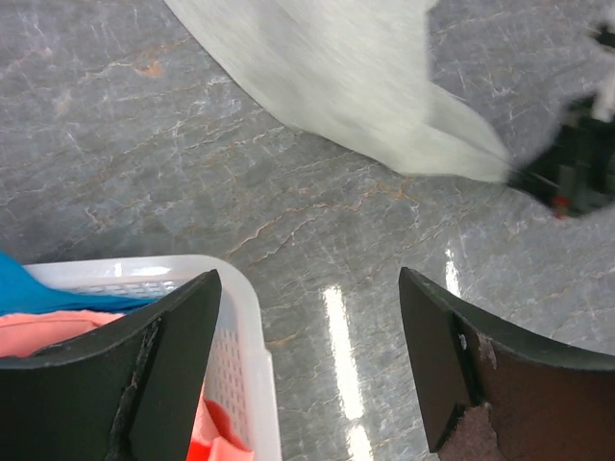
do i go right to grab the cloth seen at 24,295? no
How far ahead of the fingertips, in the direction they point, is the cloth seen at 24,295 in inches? 0.9 inches
